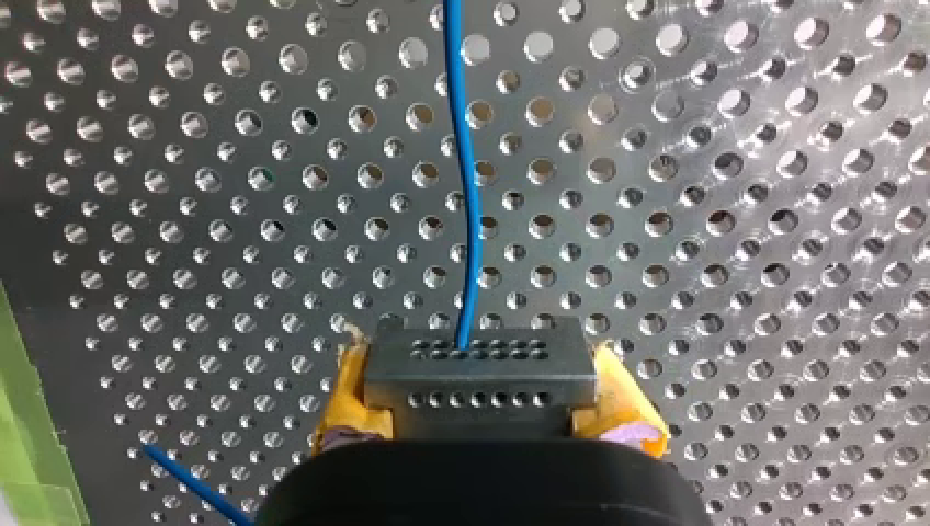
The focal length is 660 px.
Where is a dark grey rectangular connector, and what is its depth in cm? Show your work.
Pixel: (498, 389)
Opposite edges: (364, 380), (595, 377)
Size in pixels = sqrt((595 - 364)^2 + (380 - 377)^2) = 231 px
True size ≈ 4.1 cm
Distance = focal length * true size / size in pixels = 660 * 4.1 / 231 = 11.7 cm
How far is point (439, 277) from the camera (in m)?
0.252
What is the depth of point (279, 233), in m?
0.251
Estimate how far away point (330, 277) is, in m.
0.257
